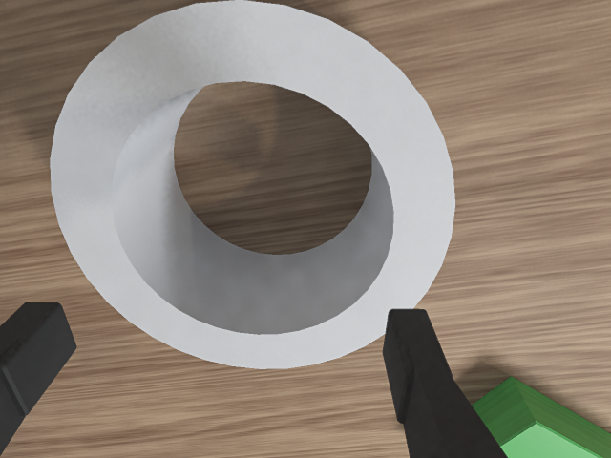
depth to the spot at (x=17, y=173):
14.9 cm
proximity winner the spot at (x=134, y=52) vs the spot at (x=608, y=86):
the spot at (x=134, y=52)
camera range gap the spot at (x=259, y=141) over the spot at (x=63, y=215):
3.7 cm
depth reading for the spot at (x=536, y=208):
14.8 cm
